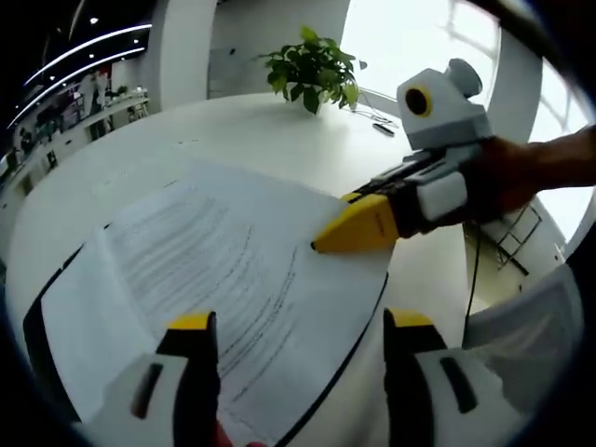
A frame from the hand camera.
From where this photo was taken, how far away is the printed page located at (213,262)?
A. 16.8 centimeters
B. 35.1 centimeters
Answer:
A.
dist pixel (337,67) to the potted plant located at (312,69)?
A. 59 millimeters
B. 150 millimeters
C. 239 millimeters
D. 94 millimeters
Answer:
D.
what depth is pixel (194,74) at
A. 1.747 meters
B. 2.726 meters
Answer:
A.
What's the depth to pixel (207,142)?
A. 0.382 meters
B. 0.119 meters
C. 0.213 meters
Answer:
A.
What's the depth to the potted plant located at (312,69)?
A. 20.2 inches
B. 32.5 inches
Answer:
A.
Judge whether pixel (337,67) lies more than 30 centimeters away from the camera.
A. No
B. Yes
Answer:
B.
